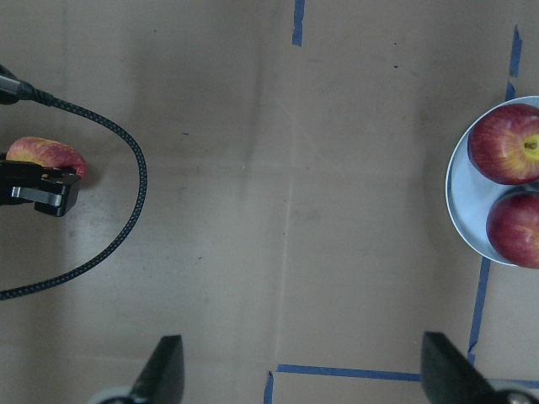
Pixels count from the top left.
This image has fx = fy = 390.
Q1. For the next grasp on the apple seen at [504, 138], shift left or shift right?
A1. Right

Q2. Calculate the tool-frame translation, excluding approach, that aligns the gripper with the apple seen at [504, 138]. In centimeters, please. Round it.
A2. Right by 20 centimeters; up by 10 centimeters

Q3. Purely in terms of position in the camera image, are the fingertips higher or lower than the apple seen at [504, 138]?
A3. Lower

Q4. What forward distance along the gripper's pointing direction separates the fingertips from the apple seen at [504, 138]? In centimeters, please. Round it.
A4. 21 centimeters

